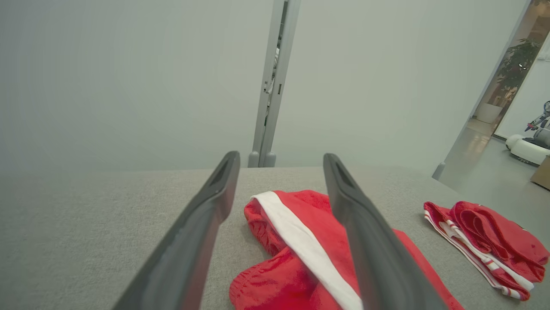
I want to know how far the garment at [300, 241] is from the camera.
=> 22 cm.
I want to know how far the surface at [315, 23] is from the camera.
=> 65 cm.
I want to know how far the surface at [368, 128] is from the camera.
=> 89 cm.
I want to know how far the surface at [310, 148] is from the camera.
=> 86 cm.
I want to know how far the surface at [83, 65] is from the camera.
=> 53 cm.
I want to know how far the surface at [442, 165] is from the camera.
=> 110 cm.
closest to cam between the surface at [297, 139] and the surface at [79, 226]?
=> The surface at [79, 226].
